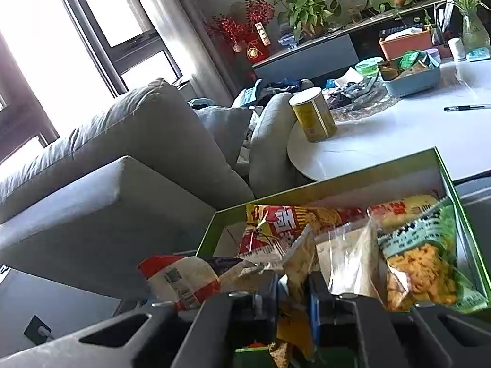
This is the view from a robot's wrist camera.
Question: Depth comparison between the green box at (419, 173) and the yellow canister at (309, 105): which is farther?
Answer: The yellow canister.

Question: Grasp planning: width of the yellow canister at (309, 105) in centimeters?
Answer: Approx. 8 cm.

Question: How far off is the green box at (419, 173) from the yellow canister at (309, 105) in centimeters?
Answer: Approx. 47 cm.

Question: How long is the yellow canister at (309, 105) from one end to the other in centimeters?
Answer: Approx. 12 cm.

